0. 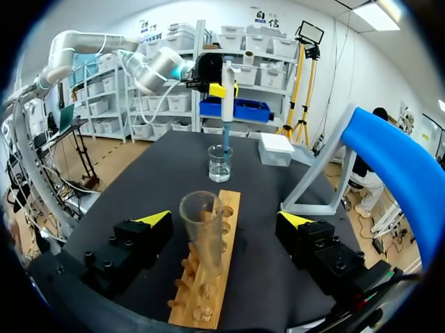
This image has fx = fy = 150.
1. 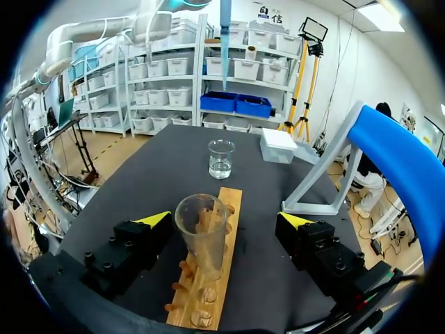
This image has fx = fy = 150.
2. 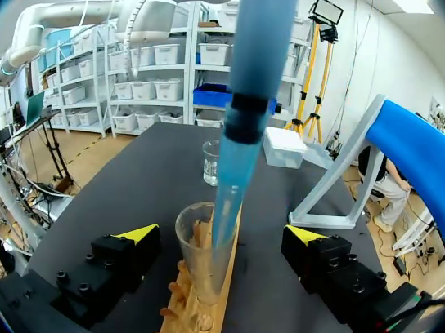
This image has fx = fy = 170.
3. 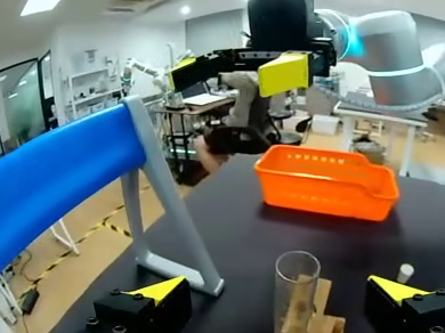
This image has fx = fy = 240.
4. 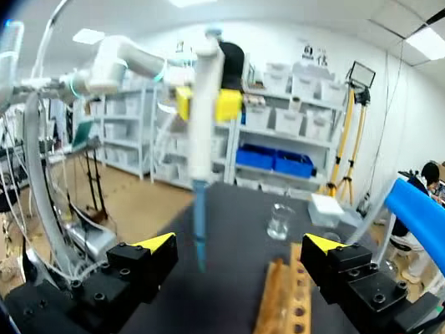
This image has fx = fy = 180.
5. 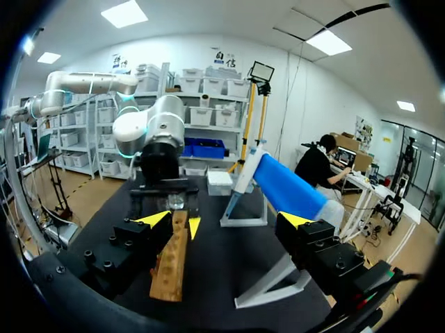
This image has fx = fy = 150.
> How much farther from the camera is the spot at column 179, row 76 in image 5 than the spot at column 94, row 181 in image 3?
1819 millimeters
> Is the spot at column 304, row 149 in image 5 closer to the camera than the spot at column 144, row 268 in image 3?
nope
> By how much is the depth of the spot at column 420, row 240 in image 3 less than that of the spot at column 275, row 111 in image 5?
2061 millimeters
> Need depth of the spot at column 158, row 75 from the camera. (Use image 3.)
2576 millimeters
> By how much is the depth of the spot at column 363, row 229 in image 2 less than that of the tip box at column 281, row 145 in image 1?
147 millimeters
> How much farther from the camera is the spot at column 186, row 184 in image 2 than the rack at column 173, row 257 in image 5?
149 millimeters
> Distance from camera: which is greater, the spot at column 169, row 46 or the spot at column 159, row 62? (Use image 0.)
the spot at column 169, row 46
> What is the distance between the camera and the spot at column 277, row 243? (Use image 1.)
236 millimeters
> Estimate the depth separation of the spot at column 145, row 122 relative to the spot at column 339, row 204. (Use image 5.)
217 millimeters
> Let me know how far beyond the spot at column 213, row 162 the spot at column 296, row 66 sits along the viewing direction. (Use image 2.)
1351 millimeters
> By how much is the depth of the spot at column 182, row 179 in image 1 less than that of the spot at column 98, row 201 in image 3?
1930 millimeters
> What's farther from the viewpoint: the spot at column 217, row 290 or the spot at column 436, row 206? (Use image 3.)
the spot at column 436, row 206
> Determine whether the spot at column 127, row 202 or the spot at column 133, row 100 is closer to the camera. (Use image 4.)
the spot at column 127, row 202
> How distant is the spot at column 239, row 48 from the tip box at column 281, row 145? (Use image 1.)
1595 millimeters
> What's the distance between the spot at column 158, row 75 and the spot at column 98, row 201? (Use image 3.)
1485 millimeters
